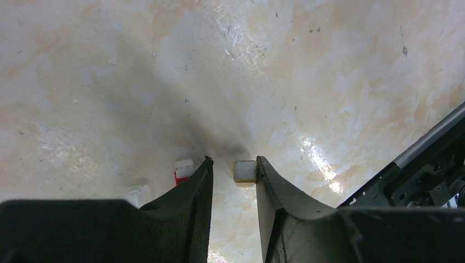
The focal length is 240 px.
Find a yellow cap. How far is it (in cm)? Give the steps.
Pixel: (245, 171)
Edge pixels: (245, 160), (245, 182)
Size in pixels = 182 − 160 = 22 px
Real size ≈ 1.4 cm
Distance from the camera = focal length × real size / size in pixels = 240 × 1.4 / 22 = 15.3 cm
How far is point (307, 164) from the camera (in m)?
0.179
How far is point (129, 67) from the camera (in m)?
0.120
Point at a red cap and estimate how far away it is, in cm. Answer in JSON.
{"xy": [184, 170], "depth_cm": 14.6}
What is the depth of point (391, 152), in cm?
20.2
